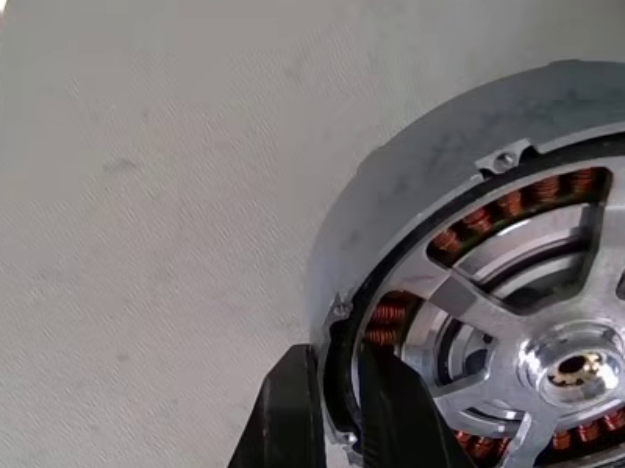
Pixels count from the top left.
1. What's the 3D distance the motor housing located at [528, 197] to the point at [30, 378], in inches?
approx. 4.8 inches
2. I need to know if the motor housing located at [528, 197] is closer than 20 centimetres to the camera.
yes
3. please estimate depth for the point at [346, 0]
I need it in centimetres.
approx. 16.7 centimetres
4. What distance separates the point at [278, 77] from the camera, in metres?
approx. 0.163 metres
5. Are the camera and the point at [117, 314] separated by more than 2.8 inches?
yes
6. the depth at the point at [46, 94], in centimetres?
approx. 15.5 centimetres
